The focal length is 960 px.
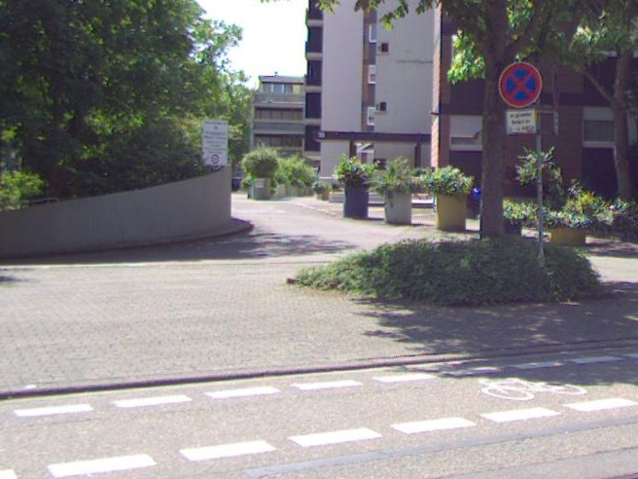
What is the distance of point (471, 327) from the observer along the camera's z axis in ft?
33.0

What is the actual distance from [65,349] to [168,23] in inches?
697

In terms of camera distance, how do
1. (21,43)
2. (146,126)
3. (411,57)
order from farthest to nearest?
(411,57)
(146,126)
(21,43)

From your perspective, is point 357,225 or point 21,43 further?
point 357,225

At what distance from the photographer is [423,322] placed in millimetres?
10154

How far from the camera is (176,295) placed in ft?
40.3

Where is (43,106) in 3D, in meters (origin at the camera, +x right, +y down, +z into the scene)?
(-6.60, -3.13, 24.42)

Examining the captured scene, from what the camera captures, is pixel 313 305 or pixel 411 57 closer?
pixel 313 305

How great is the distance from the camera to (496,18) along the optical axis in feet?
44.6

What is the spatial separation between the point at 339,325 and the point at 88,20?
17.3 m

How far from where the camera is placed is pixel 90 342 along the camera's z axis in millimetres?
9143

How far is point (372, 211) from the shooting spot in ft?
103

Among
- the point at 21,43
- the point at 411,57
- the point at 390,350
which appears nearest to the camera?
the point at 390,350

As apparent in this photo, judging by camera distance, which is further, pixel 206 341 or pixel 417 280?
pixel 417 280

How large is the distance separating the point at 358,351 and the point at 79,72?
17163 millimetres

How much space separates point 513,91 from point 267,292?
4206 mm

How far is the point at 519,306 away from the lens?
1134 centimetres

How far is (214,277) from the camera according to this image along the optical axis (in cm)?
1407

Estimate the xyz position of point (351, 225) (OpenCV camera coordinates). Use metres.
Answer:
(0.94, -0.38, 26.05)

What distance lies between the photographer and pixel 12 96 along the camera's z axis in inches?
838

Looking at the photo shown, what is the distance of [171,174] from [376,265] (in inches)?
492

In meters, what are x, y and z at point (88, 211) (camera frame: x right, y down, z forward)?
(-5.33, -0.66, 23.63)

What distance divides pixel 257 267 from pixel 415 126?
28000 mm
